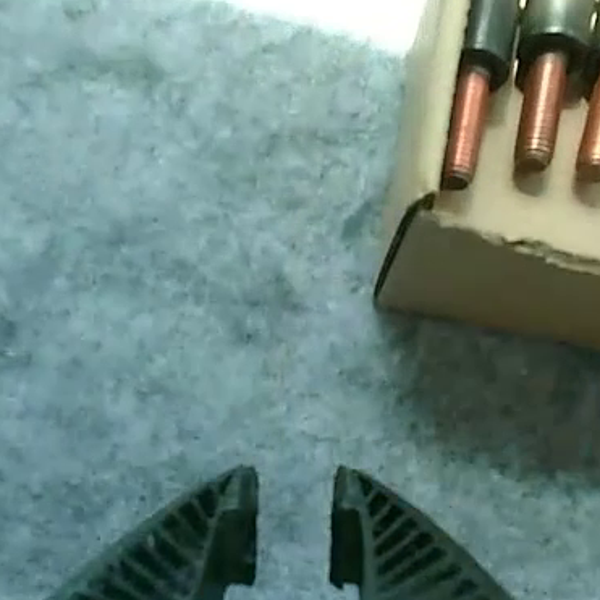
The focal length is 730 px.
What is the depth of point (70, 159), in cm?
17.8
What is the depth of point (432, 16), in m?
0.15
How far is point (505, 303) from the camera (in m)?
0.15
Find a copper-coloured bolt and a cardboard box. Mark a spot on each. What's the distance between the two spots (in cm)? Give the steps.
Copper-coloured bolt: at (547, 76), depth: about 18.2 cm
Cardboard box: at (561, 262), depth: about 12.9 cm
Offset in the image plane: about 5.5 cm
Depth offset = 18.2 - 12.9 = 5.3 cm
Total distance = sqrt(offset in the image plane^2 + depth offset^2) = sqrt(5.5^2 + 5.3^2) = 7.6 cm
